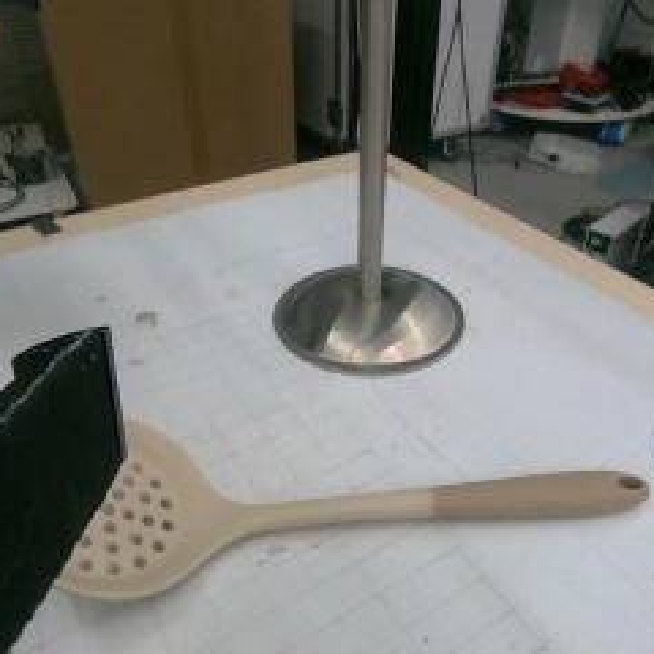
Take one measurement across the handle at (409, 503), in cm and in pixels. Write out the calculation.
True size: about 21.0 cm
Endpoints: (248, 512), (648, 490)
Apparent size = sqrt((648 - 248)^2 + (512 - 490)^2) = 401 px
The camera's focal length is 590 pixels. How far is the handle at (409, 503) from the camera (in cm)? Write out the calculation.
Depth = focal length * true size / apparent size = 590 * 21.0 / 401 = 30.9 cm
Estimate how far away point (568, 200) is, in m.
2.210
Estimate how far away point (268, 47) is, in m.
1.920
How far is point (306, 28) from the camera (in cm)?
241.6
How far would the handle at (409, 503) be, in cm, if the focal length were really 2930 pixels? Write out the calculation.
Depth = focal length * true size / apparent size = 2930 * 21.0 / 401 = 153.4 cm
